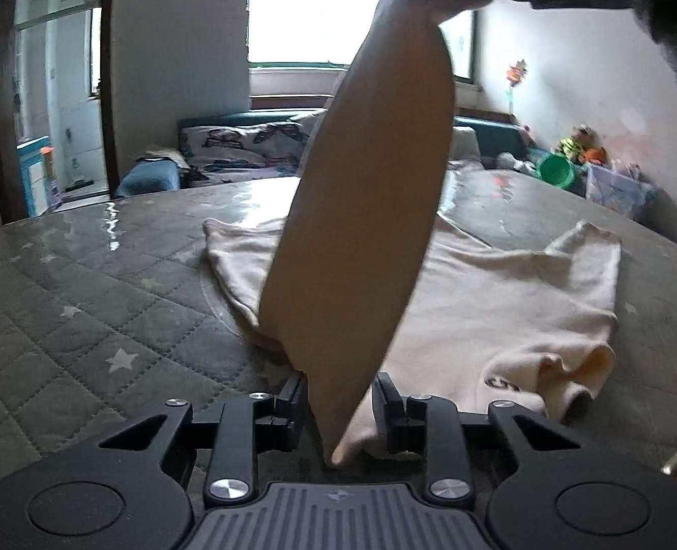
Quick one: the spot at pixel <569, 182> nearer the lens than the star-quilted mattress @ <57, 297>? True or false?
False.
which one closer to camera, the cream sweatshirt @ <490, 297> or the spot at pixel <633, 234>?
The cream sweatshirt @ <490, 297> is nearer.
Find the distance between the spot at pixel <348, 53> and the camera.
I'd estimate 265.4 cm.
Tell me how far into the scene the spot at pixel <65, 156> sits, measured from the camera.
Roughly 332.6 cm.
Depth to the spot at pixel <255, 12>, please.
Around 228.6 cm.
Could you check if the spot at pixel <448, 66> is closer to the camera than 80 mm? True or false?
False.
